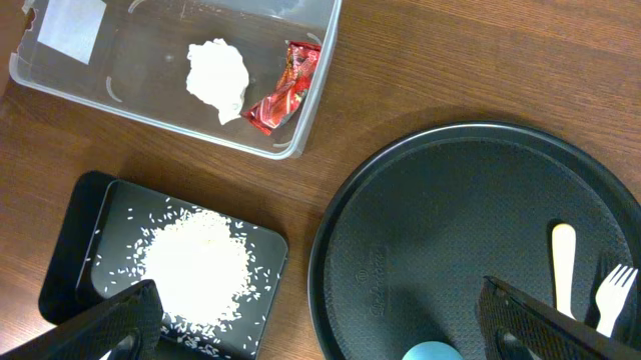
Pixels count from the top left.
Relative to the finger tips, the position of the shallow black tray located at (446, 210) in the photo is higher.
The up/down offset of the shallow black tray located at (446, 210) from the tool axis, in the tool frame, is 12.2 cm down.
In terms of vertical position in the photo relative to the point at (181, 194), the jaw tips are further down.
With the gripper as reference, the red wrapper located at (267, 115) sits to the left.
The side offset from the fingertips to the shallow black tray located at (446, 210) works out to 14.2 cm to the right.
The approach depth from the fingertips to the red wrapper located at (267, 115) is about 30.0 cm.
